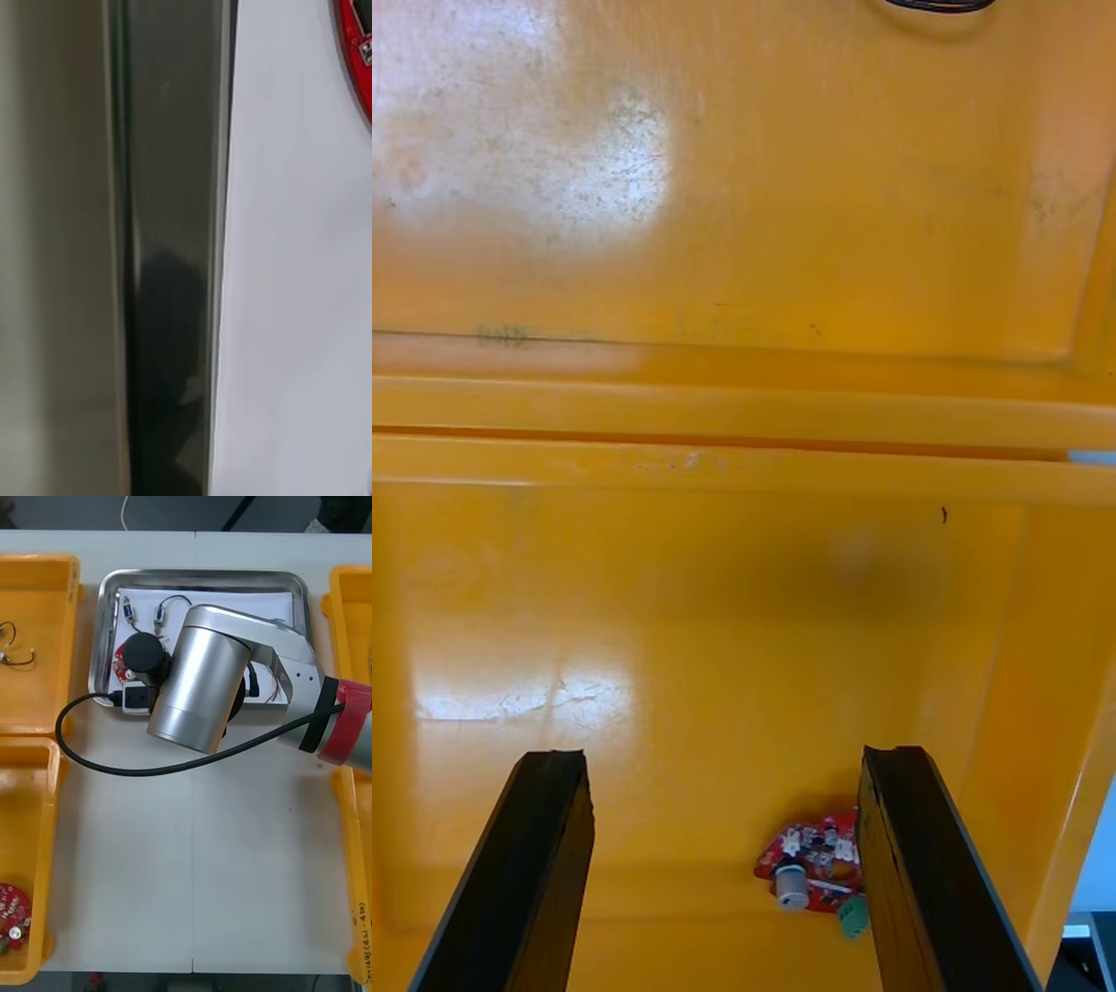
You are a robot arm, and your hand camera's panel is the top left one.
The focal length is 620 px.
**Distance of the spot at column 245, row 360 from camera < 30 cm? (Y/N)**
Y.

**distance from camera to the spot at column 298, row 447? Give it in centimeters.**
Roughly 14.4 cm.

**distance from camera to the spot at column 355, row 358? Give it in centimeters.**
Roughly 13.9 cm.

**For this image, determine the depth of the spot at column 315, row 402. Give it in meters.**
Roughly 0.140 m.

